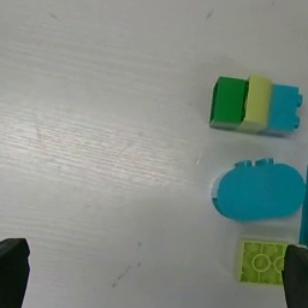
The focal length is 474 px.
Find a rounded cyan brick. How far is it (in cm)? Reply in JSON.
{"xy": [259, 190], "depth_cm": 33.2}
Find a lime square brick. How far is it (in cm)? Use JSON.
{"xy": [265, 259], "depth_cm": 34.4}
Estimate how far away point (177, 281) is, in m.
0.361
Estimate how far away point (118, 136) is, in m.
0.357
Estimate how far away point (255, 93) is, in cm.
31.8
